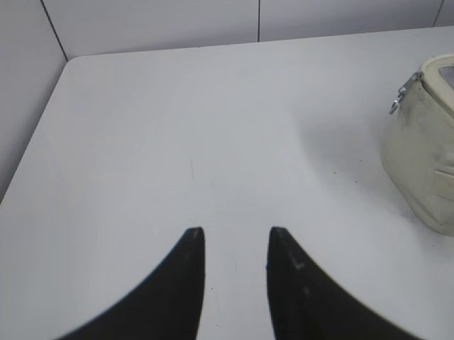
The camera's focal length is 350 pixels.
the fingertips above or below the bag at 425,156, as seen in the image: below
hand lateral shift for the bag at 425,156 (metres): 0.201 to the right
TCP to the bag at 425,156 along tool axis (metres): 0.239
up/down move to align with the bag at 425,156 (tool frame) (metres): 0.056 down
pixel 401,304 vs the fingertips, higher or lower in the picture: lower
